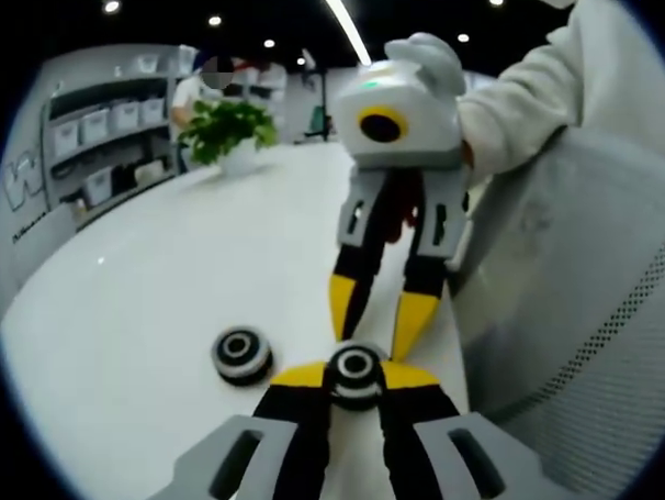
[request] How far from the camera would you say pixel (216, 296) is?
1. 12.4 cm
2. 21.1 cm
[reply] 2. 21.1 cm
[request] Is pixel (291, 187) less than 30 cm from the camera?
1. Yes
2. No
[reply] 2. No
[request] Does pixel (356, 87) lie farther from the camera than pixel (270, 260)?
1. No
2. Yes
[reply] 1. No
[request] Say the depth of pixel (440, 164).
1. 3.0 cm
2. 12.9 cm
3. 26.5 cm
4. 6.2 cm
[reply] 2. 12.9 cm
